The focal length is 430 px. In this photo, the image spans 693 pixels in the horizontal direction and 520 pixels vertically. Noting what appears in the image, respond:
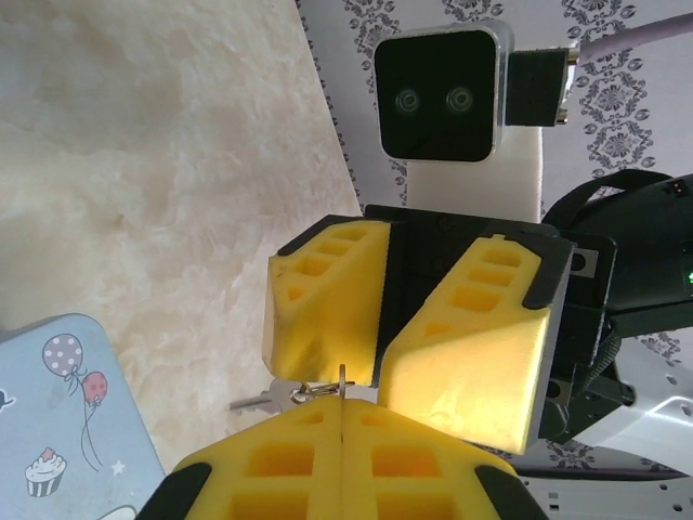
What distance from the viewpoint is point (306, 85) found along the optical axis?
551 millimetres

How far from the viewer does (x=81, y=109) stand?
0.276 metres

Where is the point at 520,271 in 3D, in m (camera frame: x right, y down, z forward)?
(0.046, 0.002, 0.108)

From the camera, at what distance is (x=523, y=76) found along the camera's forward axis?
0.442 ft

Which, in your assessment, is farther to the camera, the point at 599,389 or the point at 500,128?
the point at 599,389

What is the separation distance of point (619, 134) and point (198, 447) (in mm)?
595

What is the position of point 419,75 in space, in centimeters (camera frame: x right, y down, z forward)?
(2.7, -6.4, 14.4)

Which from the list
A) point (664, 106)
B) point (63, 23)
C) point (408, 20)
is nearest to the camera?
point (63, 23)

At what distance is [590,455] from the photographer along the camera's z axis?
63.1 centimetres

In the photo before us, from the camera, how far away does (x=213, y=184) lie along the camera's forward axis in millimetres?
372

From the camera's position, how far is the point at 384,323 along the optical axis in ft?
0.499

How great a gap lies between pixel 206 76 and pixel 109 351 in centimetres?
28.9

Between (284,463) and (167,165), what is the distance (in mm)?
307

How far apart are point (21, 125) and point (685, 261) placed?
34.5cm

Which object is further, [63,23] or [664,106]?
[664,106]

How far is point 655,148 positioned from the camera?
0.528 meters

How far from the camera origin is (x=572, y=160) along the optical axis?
1.866 feet
